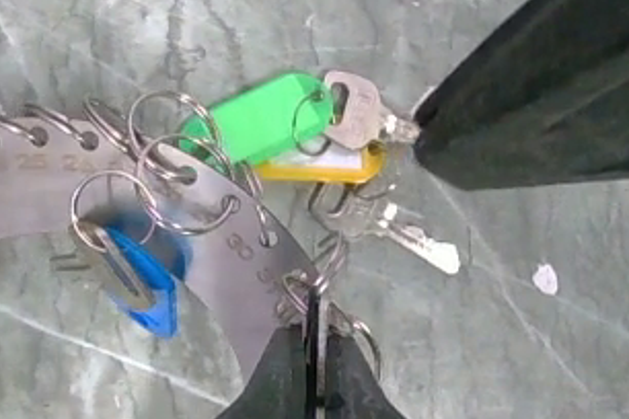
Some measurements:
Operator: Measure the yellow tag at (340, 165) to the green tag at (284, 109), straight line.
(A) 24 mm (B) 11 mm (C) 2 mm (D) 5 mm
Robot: (A)
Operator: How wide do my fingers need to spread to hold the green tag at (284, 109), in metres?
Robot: 0.022 m.
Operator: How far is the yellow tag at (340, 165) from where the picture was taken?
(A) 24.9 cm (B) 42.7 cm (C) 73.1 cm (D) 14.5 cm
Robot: (A)
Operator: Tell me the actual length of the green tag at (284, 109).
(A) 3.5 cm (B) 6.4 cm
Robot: (A)
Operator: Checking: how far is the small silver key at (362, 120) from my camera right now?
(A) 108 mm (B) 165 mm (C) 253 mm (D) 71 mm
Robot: (C)
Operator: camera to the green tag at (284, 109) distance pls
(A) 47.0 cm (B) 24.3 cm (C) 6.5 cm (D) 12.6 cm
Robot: (B)
